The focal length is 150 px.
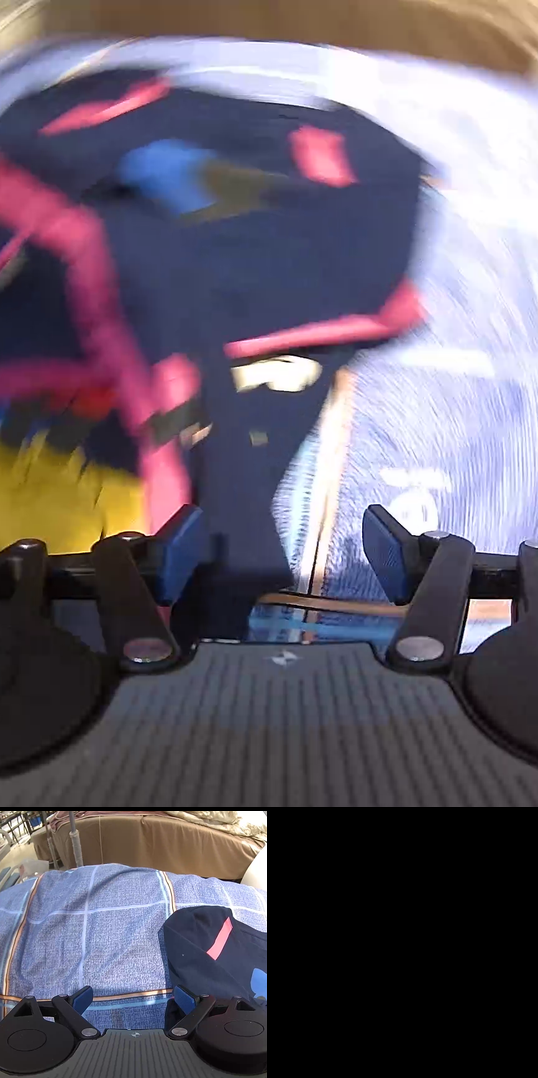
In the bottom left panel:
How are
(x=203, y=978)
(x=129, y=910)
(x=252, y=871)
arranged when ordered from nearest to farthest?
1. (x=203, y=978)
2. (x=129, y=910)
3. (x=252, y=871)

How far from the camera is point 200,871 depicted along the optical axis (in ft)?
3.170

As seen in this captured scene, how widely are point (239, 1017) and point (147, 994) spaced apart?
148 millimetres

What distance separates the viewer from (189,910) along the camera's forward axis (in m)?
0.257

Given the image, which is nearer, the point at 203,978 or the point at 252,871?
the point at 203,978

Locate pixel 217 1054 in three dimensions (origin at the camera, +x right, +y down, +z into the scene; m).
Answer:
(0.033, 0.042, 0.041)

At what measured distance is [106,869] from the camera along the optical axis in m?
0.301

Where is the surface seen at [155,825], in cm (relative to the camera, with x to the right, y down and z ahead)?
(13.3, -71.0, 70.1)

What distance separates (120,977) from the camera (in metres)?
0.209

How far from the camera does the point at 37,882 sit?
0.270m

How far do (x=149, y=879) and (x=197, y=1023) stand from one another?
0.942ft

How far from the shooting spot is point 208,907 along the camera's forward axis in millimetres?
259

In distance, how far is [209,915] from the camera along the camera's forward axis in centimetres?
25.4

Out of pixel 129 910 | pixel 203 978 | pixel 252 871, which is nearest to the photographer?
pixel 203 978

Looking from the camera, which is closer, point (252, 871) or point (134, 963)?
point (134, 963)

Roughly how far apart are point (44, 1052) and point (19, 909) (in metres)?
0.283

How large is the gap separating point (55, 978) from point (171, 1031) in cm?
18.3

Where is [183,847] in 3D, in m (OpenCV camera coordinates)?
(0.323, -0.634, 0.810)

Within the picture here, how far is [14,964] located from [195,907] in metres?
0.325

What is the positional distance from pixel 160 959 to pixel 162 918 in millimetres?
74

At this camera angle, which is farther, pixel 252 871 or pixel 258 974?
pixel 252 871

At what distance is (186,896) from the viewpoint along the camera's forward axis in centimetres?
28.3

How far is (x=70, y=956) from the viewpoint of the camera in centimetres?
21.4
